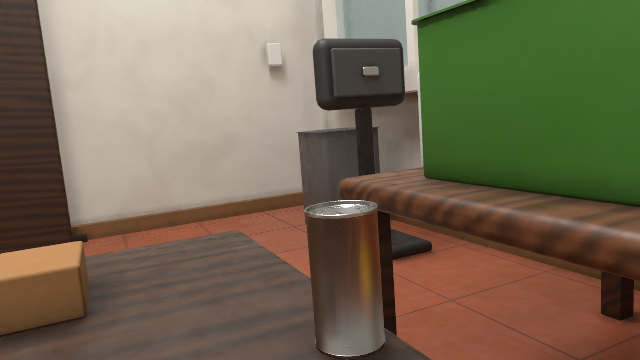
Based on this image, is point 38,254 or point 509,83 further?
point 509,83

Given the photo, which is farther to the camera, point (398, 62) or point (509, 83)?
point (398, 62)

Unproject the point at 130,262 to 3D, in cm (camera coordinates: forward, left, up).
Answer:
(70.2, 28.7, -12.5)

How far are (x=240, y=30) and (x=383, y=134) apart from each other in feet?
4.006

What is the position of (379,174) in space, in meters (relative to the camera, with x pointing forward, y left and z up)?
(0.954, -0.122, 0.011)

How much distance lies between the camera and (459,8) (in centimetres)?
71.4

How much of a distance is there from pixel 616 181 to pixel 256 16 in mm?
2980

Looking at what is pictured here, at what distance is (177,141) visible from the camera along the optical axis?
302.7 centimetres

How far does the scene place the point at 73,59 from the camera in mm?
2730

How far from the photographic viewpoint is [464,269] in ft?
5.898

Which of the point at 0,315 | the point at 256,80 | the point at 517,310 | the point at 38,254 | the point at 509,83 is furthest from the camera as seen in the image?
the point at 256,80

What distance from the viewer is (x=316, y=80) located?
1.943 meters

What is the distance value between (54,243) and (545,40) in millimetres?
2790

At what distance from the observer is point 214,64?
3.086 metres

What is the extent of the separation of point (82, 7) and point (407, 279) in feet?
7.948

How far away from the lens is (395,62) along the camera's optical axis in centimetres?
202.6

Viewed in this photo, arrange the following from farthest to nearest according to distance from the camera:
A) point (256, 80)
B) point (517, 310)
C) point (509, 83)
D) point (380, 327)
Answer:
1. point (256, 80)
2. point (517, 310)
3. point (509, 83)
4. point (380, 327)

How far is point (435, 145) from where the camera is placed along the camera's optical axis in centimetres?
80.6

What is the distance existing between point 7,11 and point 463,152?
2684 millimetres

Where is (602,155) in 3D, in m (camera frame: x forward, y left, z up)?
(0.541, -0.329, 0.029)

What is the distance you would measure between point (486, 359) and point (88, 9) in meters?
2.794

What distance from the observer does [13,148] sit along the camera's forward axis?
8.277 feet

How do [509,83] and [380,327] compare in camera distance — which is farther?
[509,83]
